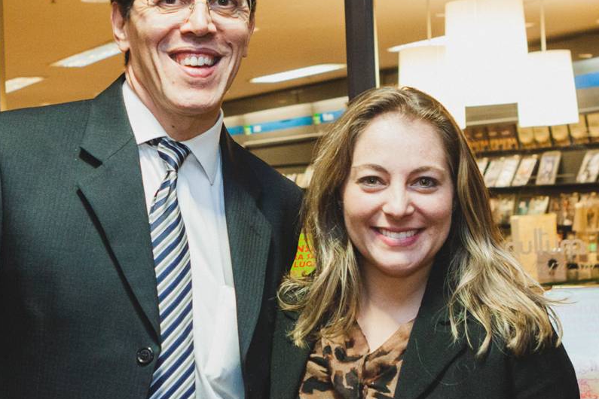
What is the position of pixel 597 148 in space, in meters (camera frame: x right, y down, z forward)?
(1.40, -0.24, 4.42)

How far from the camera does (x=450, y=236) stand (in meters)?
1.81

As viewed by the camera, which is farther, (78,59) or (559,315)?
(78,59)

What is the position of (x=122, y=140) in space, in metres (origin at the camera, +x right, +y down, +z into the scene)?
(-0.32, -0.11, 1.67)

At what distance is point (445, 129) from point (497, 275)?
289 millimetres

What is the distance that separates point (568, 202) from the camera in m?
4.34

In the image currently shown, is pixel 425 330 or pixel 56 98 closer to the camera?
pixel 425 330

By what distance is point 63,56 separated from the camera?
14.4ft

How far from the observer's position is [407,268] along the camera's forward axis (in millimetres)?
1728

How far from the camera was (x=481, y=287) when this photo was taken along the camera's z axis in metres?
1.73

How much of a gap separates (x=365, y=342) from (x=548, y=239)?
2364 millimetres

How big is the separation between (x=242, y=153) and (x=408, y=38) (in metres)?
1.85

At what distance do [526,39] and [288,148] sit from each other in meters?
1.10

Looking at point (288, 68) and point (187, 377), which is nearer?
point (187, 377)

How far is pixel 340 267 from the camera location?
1854mm

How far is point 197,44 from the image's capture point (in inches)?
64.5

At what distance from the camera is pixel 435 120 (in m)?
1.75

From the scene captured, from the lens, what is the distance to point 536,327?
65.4 inches

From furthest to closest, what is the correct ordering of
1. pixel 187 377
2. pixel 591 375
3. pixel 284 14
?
1. pixel 284 14
2. pixel 591 375
3. pixel 187 377

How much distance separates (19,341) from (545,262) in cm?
272

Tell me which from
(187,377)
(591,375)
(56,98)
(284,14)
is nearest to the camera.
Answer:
(187,377)

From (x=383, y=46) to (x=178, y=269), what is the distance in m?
2.21

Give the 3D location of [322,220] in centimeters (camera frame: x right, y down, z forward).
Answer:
(5, 4, 191)
